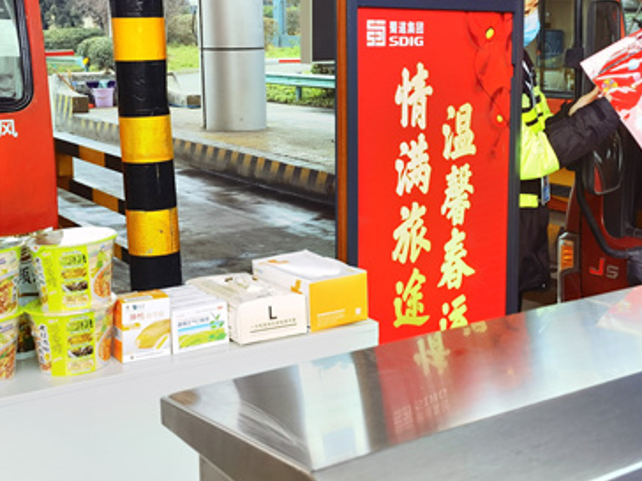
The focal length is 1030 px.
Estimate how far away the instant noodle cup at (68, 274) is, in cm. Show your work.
Edge pixels: (73, 227), (73, 310)
True size ≈ 13.9 cm
Size in pixels = 310 − 227 = 83 px
Depth = focal length × true size ÷ size in pixels = 1030 × 13.9 ÷ 83 = 172.5 cm
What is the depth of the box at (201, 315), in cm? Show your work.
Edge pixels: (188, 284), (188, 351)
True size ≈ 12.2 cm
Size in pixels = 351 − 284 = 67 px
Depth = focal length × true size ÷ size in pixels = 1030 × 12.2 ÷ 67 = 187.6 cm
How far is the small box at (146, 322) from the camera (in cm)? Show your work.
Edge pixels: (142, 291), (142, 358)
True size ≈ 11.5 cm
Size in pixels = 358 − 291 = 67 px
Depth = focal length × true size ÷ size in pixels = 1030 × 11.5 ÷ 67 = 176.8 cm
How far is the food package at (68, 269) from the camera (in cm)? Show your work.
Edge pixels: (73, 227), (73, 311)
True size ≈ 13.9 cm
Size in pixels = 311 − 227 = 84 px
Depth = focal length × true size ÷ size in pixels = 1030 × 13.9 ÷ 84 = 170.4 cm
